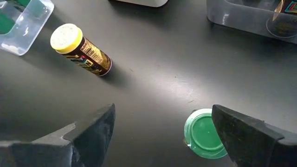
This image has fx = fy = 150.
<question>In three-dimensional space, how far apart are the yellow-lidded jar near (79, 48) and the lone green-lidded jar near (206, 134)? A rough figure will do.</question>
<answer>~218 millimetres.</answer>
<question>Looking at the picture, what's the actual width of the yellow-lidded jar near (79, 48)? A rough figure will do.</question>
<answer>~46 millimetres.</answer>
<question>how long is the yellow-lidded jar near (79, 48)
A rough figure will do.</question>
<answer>~119 millimetres.</answer>
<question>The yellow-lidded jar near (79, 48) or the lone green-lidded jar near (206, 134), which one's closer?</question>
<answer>The lone green-lidded jar.</answer>
